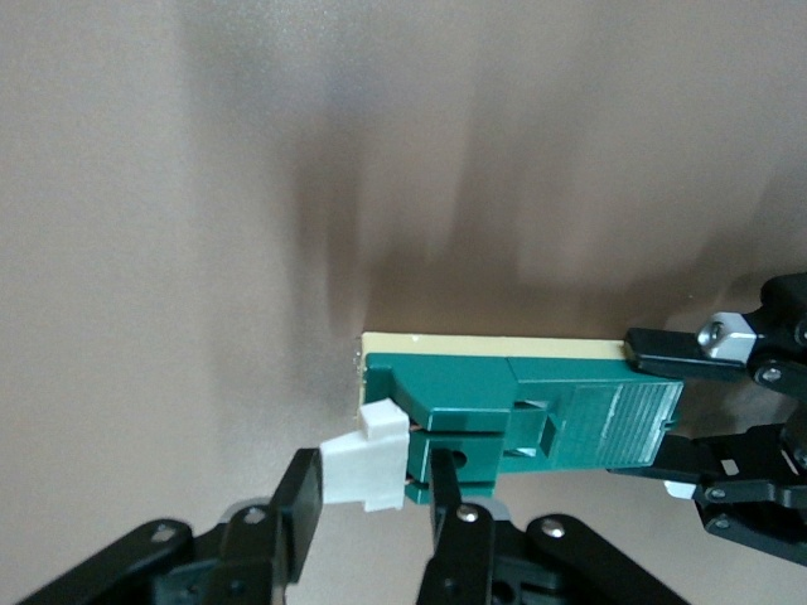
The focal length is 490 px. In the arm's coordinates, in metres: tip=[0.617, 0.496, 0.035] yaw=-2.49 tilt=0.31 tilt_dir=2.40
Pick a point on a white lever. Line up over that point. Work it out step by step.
White lever: pixel (363, 468)
Spot straight below the gripper: (374, 482)
Gap right in the image ~ -0.003 m
Gap up in the image ~ 0.016 m
Image right, in the arm's axes = (cos(yaw), sin(yaw)) = (cos(-2.49), sin(-2.49)) = (-0.795, -0.606)
Image up, in the arm's axes = (-sin(yaw), cos(yaw)) = (0.606, -0.795)
Move = gap right * image right + gap up * image up = -0.003 * (-0.795, -0.606) + 0.016 * (0.606, -0.795) = (0.012, -0.011) m
New position = tip + move = (0.617, 0.496) + (0.012, -0.011) = (0.629, 0.485) m
Distance to move = sqrt(0.012**2 + (-0.011)**2) = 0.016 m
Already lined up (within 0.02 m)? 0.016 < 0.02, so yes
